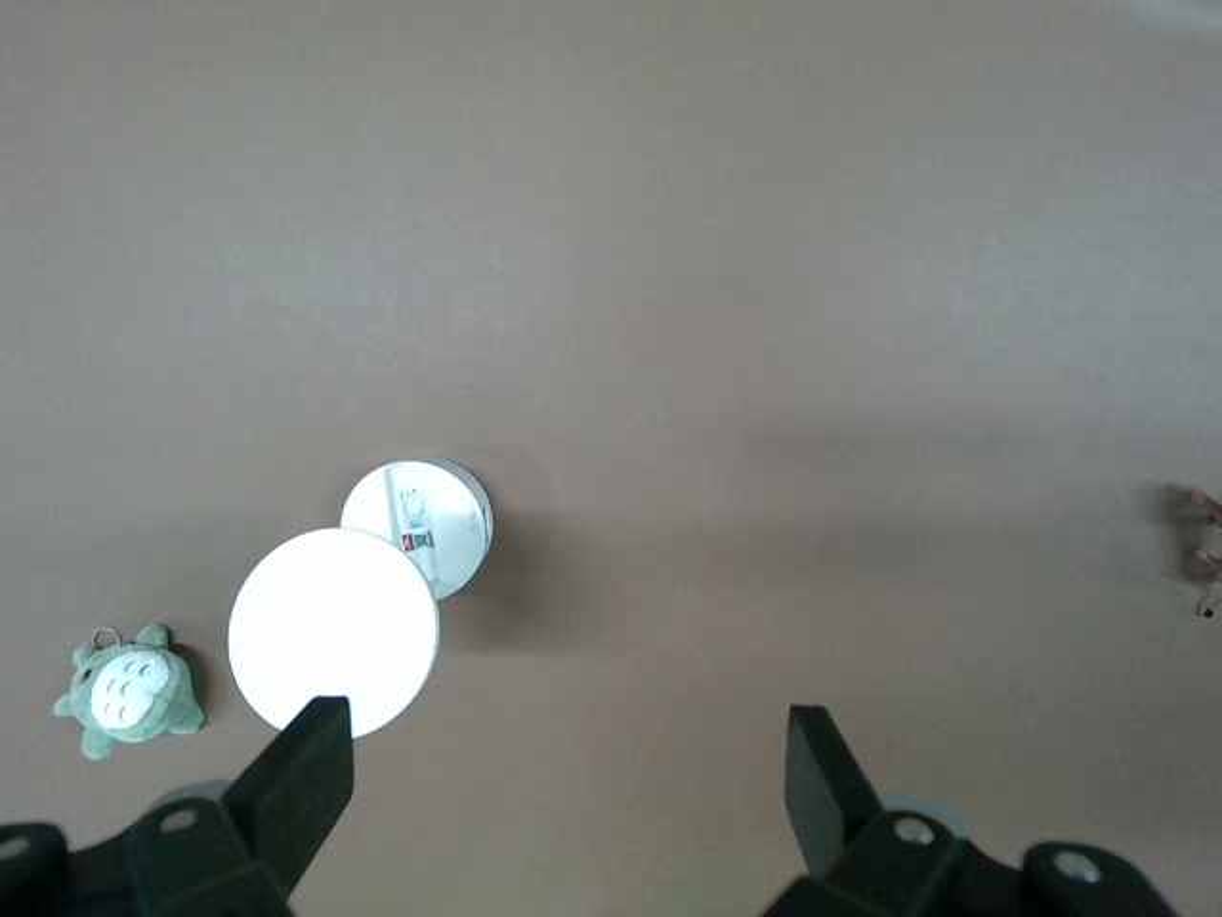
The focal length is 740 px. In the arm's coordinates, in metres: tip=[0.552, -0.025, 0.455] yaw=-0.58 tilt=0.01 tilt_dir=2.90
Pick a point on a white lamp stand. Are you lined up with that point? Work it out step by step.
White lamp stand: pixel (363, 608)
Where the gripper would land: (610, 490)
Offset right in the image ≈ -0.138 m
Offset up in the image ≈ -0.039 m
Image right, in the arm's axes = (cos(yaw), sin(yaw)) = (cos(-0.58), sin(-0.58)) = (0.836, -0.548)
Image up, in the arm's axes = (-sin(yaw), cos(yaw)) = (0.548, 0.836)
Move = offset right × image right + offset up × image up = -0.138 × (0.836, -0.548) + (-0.039) × (0.548, 0.836) = (-0.137, 0.043) m
Goal = tip + move = (0.552, -0.025) + (-0.137, 0.043) = (0.415, 0.018) m
Distance to move = √((-0.137)² + 0.043²) = 0.144 m
Lined up (within 0.02 m)? 0.144 ≥ 0.02, so no
